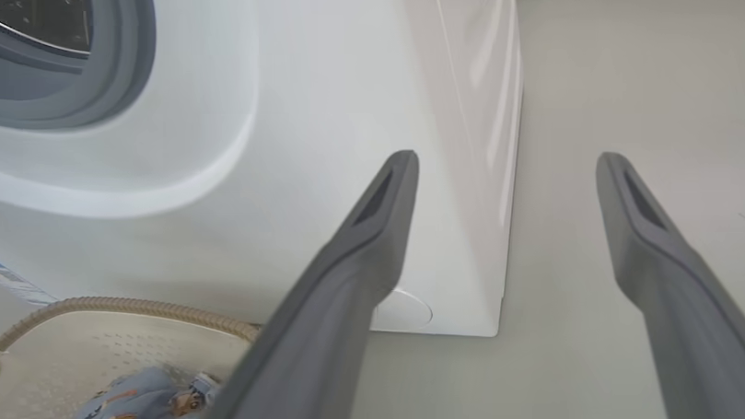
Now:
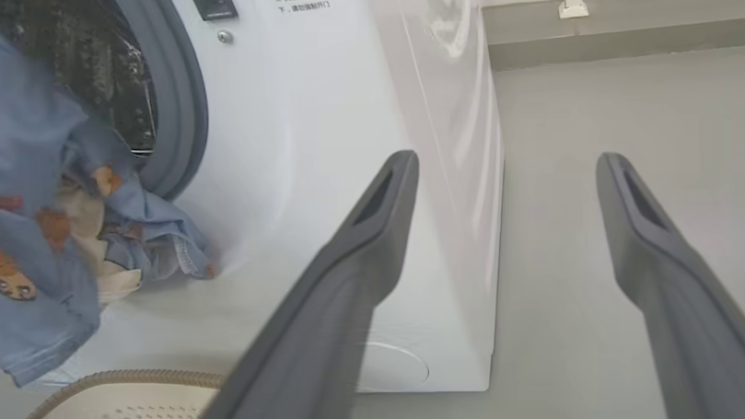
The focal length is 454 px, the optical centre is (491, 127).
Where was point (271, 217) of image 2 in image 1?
[241, 135]
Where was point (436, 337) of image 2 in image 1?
[441, 281]
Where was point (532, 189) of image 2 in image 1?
[552, 123]
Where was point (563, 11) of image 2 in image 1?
out of view
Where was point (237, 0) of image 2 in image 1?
out of view
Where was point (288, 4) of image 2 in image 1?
out of view
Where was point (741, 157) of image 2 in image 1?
out of view
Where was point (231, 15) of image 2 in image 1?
out of view
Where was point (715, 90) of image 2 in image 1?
out of view
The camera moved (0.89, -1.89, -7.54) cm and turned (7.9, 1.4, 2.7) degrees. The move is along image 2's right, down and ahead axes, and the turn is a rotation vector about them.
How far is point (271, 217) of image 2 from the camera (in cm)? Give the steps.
Match in image 1: (241, 135)
Lens distortion: small
Without the rotation = (241, 135) rotated by (-7.9, -1.4, -2.7) degrees = (225, 211)
Disparity in x = 225 - 271 = -46 px
Pixels from centre = 225 - 491 = -266 px
Depth = (focal length * move right - pixels from centre * move ahead) / disparity = (454 * 0.89 - (-266) * (-7.54)) / (-46) = (404.06 - 2005.64) / (-46) = -1601.58 / (-46) = 34.8 cm
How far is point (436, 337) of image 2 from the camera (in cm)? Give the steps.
Match in image 1: (441, 281)
Lens distortion: small
Without the rotation = (441, 281) rotated by (-7.9, -1.4, -2.7) degrees = (436, 358)
Disparity in y = 358 - 337 = 21 px
Pixels from centre = 358 - 127 = 231 px
Depth = (focal length * move down - pixels from centre * move ahead) / disparity = (454 * (-1.89) - 231 * (-7.54)) / 21 = (-858.06 - (-1741.74)) / 21 = 883.68 / 21 = 42.1 cm
